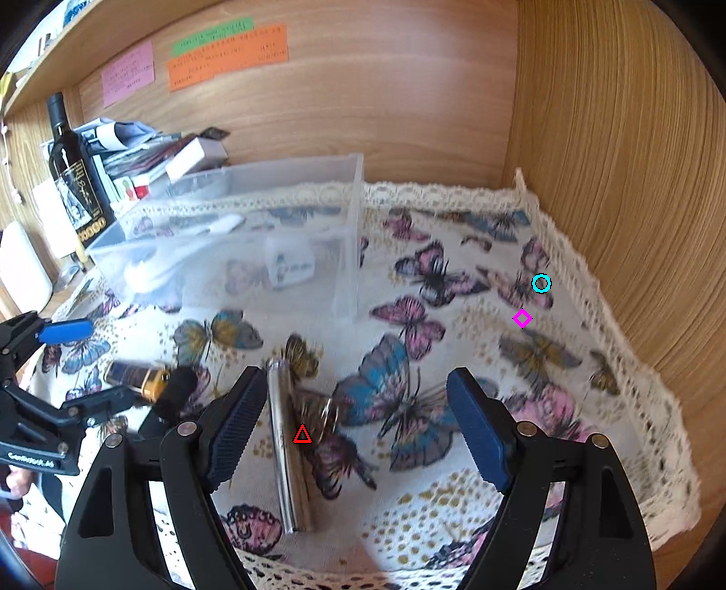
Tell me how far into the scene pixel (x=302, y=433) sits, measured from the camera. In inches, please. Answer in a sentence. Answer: Pixel (x=302, y=433) lies at roughly 5.5 in from the camera.
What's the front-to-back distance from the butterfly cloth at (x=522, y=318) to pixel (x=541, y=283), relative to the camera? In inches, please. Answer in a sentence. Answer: From the viewpoint, pixel (x=541, y=283) is farther than the butterfly cloth at (x=522, y=318) by approximately 1.2 in.
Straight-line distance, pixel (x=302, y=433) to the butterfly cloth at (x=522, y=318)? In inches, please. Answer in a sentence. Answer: The butterfly cloth at (x=522, y=318) lies at a distance from pixel (x=302, y=433) of about 7.1 in.
